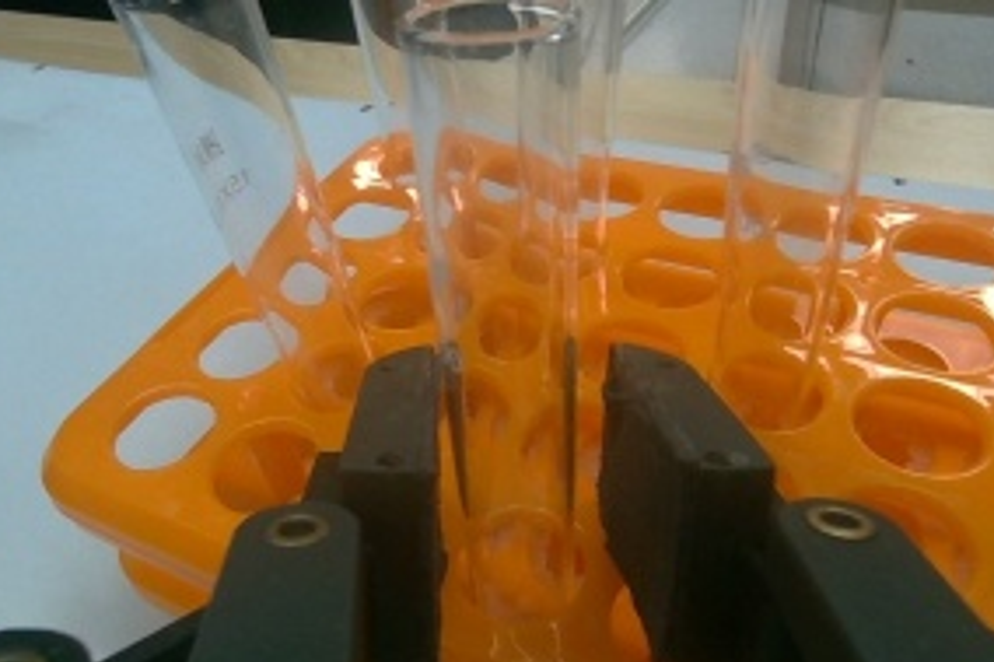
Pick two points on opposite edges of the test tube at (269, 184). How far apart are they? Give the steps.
Real span ≈ 1.5 cm
Endpoints: (210, 212), (308, 166)
Span in the image = √((308 − 210)² + (212 − 166)²) = 108 px
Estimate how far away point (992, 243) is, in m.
0.141
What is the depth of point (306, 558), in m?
0.065
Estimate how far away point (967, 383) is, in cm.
11.8
